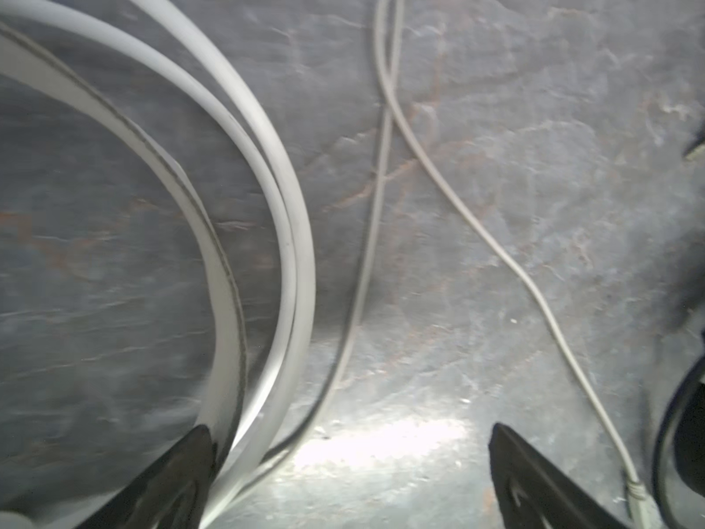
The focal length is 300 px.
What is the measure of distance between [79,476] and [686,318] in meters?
0.34

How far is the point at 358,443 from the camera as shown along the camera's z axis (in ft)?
0.47

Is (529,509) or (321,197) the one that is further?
(321,197)

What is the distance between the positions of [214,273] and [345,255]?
57 millimetres

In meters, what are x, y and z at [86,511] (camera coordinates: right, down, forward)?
(-0.109, 0.094, 0.119)

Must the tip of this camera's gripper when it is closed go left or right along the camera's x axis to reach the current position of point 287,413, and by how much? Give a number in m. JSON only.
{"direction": "left", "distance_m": 0.030}

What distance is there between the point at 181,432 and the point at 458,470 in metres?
0.14

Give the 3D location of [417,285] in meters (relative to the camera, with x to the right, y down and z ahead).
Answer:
(0.033, 0.010, 0.148)

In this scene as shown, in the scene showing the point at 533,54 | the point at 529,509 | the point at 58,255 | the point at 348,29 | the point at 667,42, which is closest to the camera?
the point at 529,509

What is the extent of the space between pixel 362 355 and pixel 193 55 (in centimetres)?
14.1

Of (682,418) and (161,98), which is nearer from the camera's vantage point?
(161,98)

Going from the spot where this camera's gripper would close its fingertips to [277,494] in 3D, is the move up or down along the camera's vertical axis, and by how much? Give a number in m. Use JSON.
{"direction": "down", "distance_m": 0.048}

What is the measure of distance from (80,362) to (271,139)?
113 mm

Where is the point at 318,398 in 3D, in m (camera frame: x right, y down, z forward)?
(-0.016, 0.059, 0.139)

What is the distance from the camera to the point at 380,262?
0.469 feet

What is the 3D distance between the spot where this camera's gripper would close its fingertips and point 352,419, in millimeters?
53

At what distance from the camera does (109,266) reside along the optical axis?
0.12m

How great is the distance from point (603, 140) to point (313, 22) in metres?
0.17

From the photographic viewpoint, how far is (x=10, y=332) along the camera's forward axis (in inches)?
4.36

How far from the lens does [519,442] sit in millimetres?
76

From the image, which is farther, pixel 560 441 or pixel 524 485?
pixel 560 441

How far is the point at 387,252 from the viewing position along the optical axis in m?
0.14

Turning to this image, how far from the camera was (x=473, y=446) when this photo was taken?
0.523ft

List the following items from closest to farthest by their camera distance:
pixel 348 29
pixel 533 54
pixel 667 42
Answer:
pixel 348 29
pixel 533 54
pixel 667 42

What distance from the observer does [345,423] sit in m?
0.14

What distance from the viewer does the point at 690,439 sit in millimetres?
183

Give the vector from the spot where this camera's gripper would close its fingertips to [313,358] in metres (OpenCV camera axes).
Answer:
(-0.017, -0.011, 0.044)
